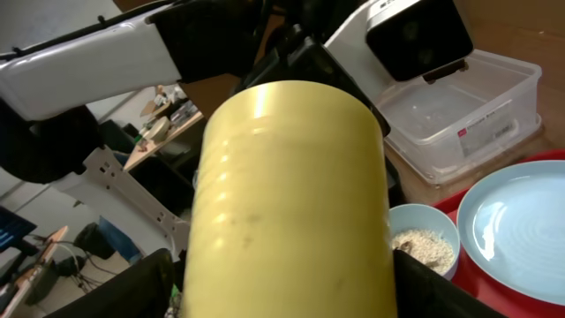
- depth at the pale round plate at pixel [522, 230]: 345 mm
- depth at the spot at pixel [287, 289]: 66 mm
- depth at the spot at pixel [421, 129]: 559 mm
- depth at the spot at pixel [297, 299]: 66 mm
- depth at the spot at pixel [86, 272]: 2451 mm
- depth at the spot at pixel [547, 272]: 306 mm
